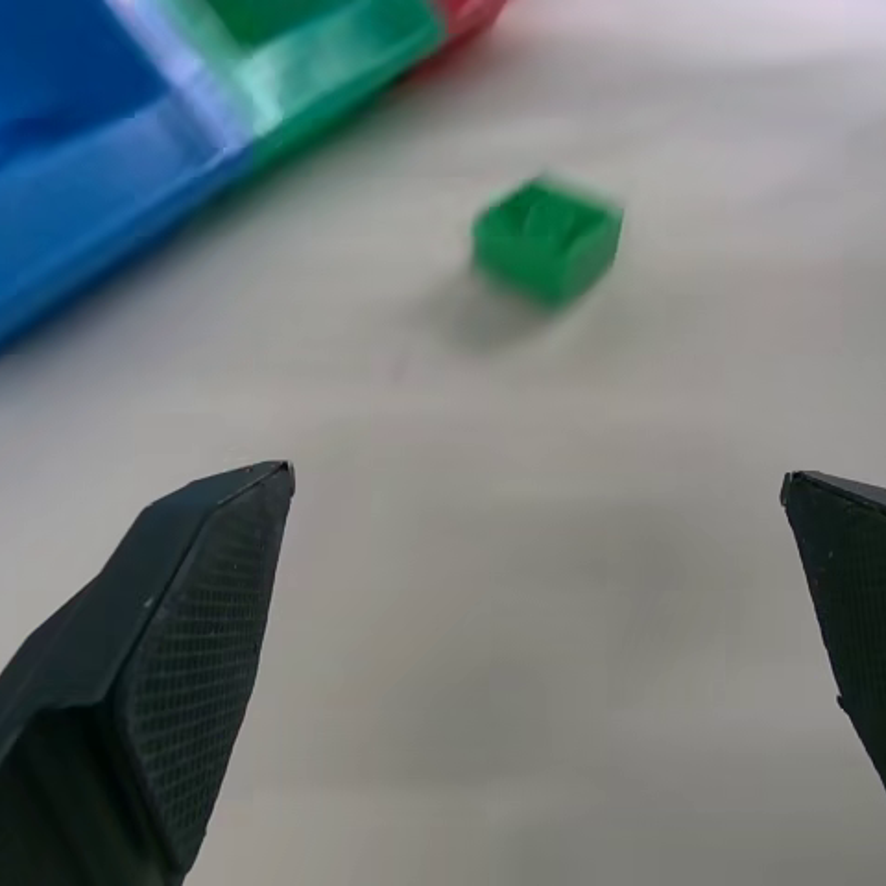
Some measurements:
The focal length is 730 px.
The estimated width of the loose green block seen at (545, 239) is 39 millimetres.
